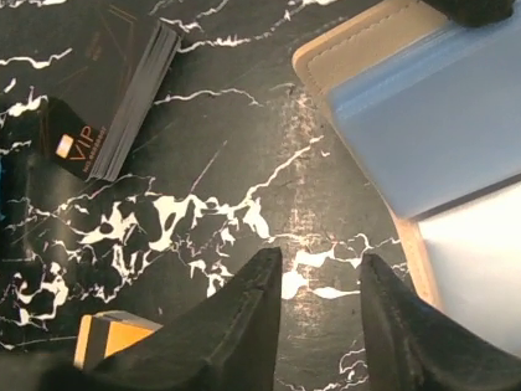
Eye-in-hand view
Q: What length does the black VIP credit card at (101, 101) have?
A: Approx. 85 mm
